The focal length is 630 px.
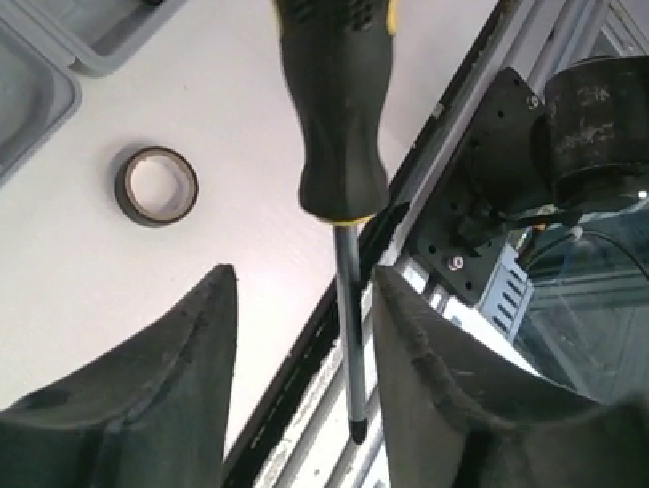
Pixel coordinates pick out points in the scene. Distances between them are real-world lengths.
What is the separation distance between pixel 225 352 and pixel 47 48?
0.228 metres

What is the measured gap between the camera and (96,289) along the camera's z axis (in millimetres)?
310

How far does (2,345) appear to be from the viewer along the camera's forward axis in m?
0.283

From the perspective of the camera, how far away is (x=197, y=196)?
33.8 cm

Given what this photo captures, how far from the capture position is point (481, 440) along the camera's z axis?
5.8cm

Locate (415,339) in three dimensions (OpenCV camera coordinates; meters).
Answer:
(0.014, 0.015, 0.100)

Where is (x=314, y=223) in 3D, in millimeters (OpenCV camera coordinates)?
(-6, -13, 391)

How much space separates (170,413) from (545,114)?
0.361m

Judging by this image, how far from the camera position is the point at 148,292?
32.5 cm

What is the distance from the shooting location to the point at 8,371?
28.3cm

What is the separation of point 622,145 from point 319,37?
1.006 feet

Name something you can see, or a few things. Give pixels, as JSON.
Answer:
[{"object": "small black ring", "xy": [156, 185]}]

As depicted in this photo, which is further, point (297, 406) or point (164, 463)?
point (297, 406)

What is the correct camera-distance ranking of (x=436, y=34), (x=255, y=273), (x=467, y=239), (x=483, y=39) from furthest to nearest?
1. (x=483, y=39)
2. (x=436, y=34)
3. (x=467, y=239)
4. (x=255, y=273)

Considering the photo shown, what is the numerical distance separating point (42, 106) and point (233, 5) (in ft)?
0.464

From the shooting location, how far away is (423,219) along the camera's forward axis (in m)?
0.429

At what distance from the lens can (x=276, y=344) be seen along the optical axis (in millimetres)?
363

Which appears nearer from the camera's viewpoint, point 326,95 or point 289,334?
point 326,95
